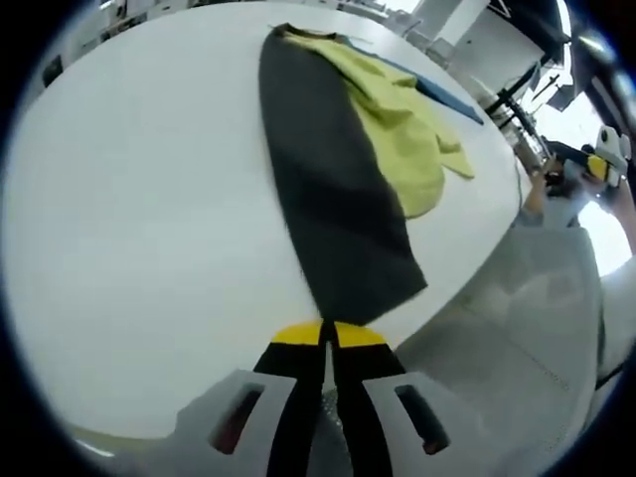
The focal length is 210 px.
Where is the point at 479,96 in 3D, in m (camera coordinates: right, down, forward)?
(1.601, -1.427, 1.408)

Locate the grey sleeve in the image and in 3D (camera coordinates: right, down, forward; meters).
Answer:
(328, 189), at (0.001, -0.031, 0.148)

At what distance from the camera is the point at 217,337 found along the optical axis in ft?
0.326

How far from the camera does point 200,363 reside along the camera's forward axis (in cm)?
8.9

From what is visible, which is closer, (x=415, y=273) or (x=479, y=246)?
(x=415, y=273)

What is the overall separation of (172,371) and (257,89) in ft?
0.850

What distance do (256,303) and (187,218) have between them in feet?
0.237

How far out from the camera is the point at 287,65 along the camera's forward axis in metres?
0.200

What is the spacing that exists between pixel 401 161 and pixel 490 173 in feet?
0.834

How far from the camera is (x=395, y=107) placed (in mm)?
206

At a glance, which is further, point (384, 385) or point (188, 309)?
point (188, 309)

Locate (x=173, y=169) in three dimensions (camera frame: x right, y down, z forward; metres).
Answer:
(-0.116, -0.049, 0.124)

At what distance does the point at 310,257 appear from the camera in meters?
0.135

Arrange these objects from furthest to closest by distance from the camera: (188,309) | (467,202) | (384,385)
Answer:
(467,202) → (188,309) → (384,385)

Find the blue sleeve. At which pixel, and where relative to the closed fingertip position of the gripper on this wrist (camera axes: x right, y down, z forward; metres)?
[447, 94], offset (0.317, -0.409, 0.267)

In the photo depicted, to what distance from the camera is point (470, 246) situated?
0.638 feet

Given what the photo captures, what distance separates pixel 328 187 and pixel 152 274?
5.33 inches

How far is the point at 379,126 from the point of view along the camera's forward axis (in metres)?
0.210

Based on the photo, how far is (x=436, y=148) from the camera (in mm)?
192
